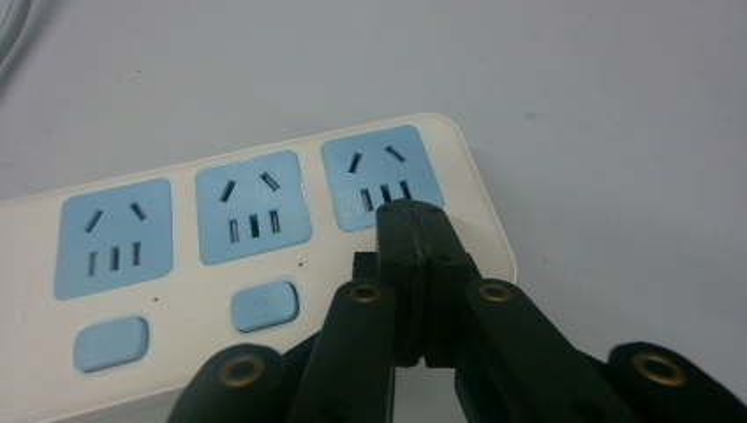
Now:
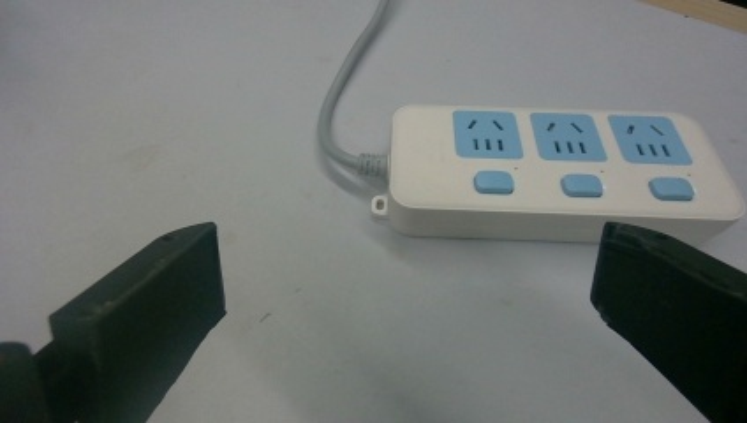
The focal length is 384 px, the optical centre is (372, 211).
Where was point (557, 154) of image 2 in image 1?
[232, 247]
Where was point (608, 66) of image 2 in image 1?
[373, 29]
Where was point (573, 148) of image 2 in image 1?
[259, 228]
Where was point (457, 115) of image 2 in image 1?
[69, 207]
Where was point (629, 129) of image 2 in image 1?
[354, 162]
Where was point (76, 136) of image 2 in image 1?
out of view
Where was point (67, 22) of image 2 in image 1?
out of view
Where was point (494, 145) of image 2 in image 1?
[125, 257]
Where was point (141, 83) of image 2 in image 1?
out of view
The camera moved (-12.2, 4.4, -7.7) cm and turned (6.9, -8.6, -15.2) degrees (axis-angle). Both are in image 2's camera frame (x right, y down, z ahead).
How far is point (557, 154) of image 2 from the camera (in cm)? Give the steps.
Match in image 1: (232, 247)
Lens distortion: small
With the camera's turn undone = (232, 247) rotated by (-6.9, 8.6, 15.2) degrees = (282, 262)
Disparity in x = 282 - 557 = -275 px
Pixels from centre = 282 - 372 = -90 px
Depth = (focal length * move right - pixels from centre * move ahead) / disparity = (384 * (-12.2) - (-90) * (-7.7)) / (-275) = (-4684.8 - 693) / (-275) = -5377.8 / (-275) = 19.6 cm
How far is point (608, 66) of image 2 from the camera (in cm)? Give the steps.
Match in image 1: (373, 29)
Lens distortion: small
With the camera's turn undone = (373, 29) rotated by (-6.9, 8.6, 15.2) degrees = (470, 93)
Disparity in x = 470 - 608 = -138 px
Pixels from centre = 470 - 372 = 98 px
Depth = (focal length * move right - pixels from centre * move ahead) / disparity = (384 * (-12.2) - 98 * (-7.7)) / (-138) = (-4684.8 - (-754.6)) / (-138) = -3930.2 / (-138) = 28.5 cm
